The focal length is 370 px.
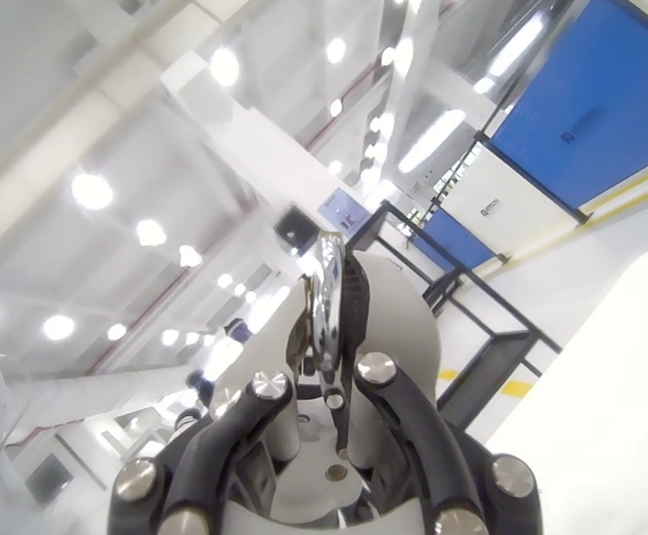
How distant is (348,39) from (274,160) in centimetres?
225.9

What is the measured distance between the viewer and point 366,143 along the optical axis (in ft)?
20.759

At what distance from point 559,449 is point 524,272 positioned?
3232 millimetres

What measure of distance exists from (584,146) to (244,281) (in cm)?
514.1

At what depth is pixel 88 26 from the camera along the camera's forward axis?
8.699ft

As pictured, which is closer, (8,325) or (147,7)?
(147,7)

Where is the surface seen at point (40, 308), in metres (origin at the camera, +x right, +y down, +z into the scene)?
(-2.979, 0.433, 3.851)

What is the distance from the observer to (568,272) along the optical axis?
8.004 ft

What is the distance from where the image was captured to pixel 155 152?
12.270ft

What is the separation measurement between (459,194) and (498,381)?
9.552 feet

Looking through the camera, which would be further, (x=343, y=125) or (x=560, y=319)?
(x=343, y=125)

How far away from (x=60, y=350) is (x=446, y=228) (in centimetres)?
484.0

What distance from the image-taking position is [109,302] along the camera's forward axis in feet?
15.262

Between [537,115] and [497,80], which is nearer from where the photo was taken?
[537,115]

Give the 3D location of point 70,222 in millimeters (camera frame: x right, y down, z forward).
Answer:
(-2357, -419, 3466)

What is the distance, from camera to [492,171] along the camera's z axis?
318.8 cm

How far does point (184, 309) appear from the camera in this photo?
581.2 cm

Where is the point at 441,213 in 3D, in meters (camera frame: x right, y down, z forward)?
(1.296, -0.588, 4.071)

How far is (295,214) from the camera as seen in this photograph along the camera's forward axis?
3.656 metres

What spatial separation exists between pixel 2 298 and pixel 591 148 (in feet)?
16.390

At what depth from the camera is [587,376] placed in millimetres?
455

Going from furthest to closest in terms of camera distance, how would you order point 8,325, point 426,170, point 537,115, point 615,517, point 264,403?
1. point 426,170
2. point 8,325
3. point 537,115
4. point 615,517
5. point 264,403

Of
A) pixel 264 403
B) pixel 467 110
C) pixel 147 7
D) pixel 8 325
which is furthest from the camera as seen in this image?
pixel 467 110
